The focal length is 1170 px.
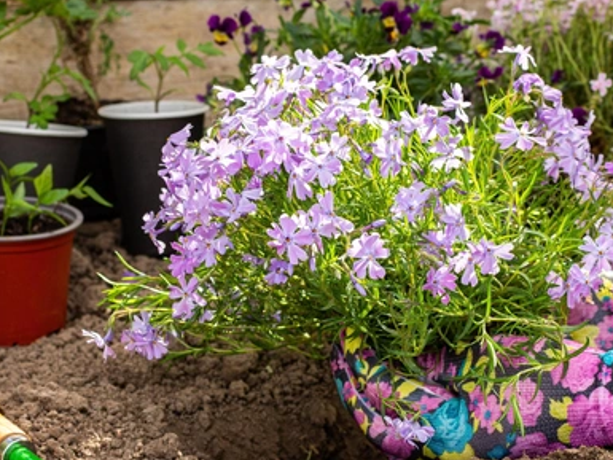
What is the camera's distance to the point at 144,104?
8.60 ft

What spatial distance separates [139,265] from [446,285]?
117cm

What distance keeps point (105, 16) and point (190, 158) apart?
1.26m

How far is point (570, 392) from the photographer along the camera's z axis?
5.20 feet

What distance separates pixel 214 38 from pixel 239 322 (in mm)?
1151

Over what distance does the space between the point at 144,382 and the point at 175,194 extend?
0.50m

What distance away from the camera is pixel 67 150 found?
7.89 feet

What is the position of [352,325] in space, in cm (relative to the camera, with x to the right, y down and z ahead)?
(7, 13, 165)

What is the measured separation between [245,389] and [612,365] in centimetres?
64

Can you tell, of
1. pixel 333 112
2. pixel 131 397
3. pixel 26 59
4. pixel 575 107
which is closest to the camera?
pixel 333 112

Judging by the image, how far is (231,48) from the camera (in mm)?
2990

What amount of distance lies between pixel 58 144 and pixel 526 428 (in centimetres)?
121

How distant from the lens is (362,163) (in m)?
1.58

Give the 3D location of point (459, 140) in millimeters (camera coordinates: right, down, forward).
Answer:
(205, -120, 1565)

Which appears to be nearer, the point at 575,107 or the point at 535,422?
the point at 535,422

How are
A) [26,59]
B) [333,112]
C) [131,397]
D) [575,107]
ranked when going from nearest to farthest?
[333,112], [131,397], [575,107], [26,59]

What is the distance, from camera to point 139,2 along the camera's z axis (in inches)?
112

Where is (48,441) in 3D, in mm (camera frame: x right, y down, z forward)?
(-385, 316, 1762)

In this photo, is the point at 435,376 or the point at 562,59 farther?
the point at 562,59

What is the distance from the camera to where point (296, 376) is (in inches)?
78.9

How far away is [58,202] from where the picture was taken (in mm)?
2176

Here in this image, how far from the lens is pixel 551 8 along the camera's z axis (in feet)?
8.47
